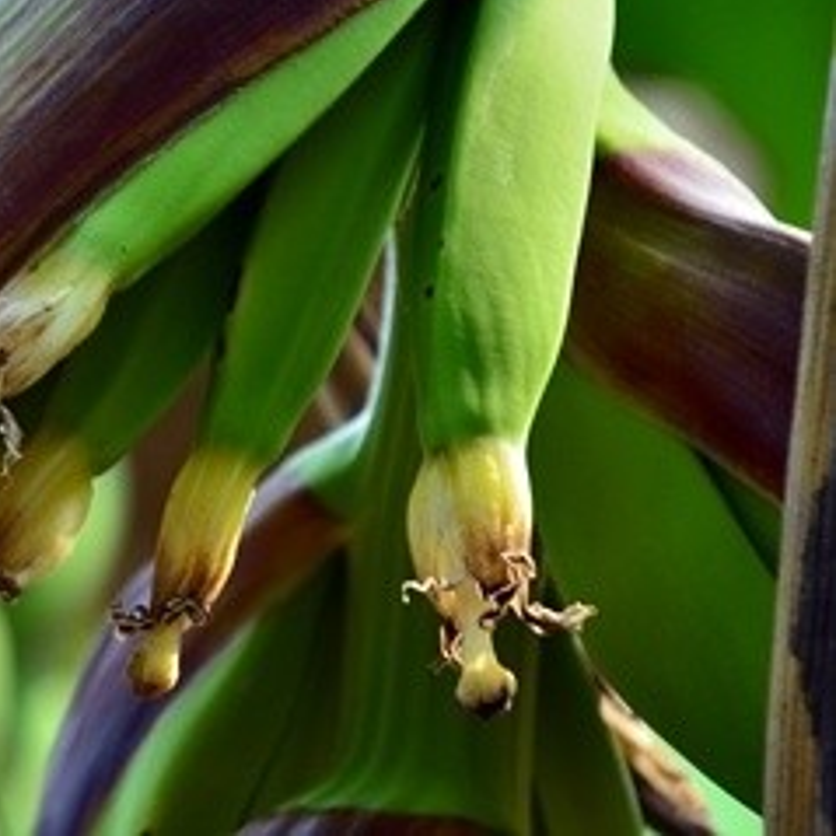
(1) what depth is the dried flower tip seen at [473, 557] at
Use centimeters. Answer in JSON.
Solution: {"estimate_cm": 71.7}
(2) From the image, estimate how long the dried flower tip seen at [473, 557] really is. Use centimeters. Answer in JSON.
Solution: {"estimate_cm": 4.4}
(3) Quick check: width of the dried flower tip seen at [473, 557] in centimeters? Answer in JSON.
Solution: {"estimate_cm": 1.9}
